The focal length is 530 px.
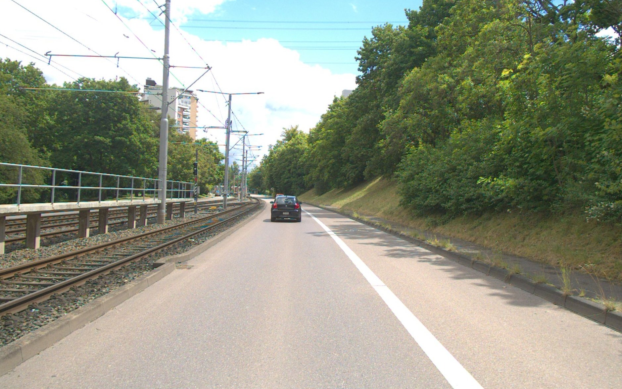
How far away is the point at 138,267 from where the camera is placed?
11263 millimetres

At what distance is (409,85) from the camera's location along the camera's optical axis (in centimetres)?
2716

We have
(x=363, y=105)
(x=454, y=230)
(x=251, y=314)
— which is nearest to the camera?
(x=251, y=314)

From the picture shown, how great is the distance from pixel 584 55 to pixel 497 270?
7138mm

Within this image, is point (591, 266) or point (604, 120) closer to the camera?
point (591, 266)

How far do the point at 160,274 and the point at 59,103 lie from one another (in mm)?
80155

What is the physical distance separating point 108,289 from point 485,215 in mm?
13310

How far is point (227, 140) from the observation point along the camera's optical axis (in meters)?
52.0

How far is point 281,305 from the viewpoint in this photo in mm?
7562

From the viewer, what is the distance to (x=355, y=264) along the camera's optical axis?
39.4 feet

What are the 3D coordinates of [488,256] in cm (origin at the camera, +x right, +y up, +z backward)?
(377, -126, -1131)

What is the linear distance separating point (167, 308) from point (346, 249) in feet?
27.9

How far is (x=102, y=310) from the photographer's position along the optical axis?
6.70 m

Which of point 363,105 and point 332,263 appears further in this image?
point 363,105

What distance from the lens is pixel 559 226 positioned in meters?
12.6

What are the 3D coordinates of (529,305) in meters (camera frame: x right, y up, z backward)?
(3.11, -1.51, -7.58)

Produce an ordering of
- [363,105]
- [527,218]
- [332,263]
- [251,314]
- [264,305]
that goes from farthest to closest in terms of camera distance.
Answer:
[363,105]
[527,218]
[332,263]
[264,305]
[251,314]

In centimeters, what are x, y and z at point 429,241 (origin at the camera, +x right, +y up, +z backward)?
(352, -133, -1585)

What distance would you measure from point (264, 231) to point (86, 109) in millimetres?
65814

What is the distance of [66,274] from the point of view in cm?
1032

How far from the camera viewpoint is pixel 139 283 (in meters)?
8.38

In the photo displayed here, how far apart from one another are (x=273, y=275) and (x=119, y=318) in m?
4.01

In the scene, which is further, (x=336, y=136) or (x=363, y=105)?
(x=336, y=136)
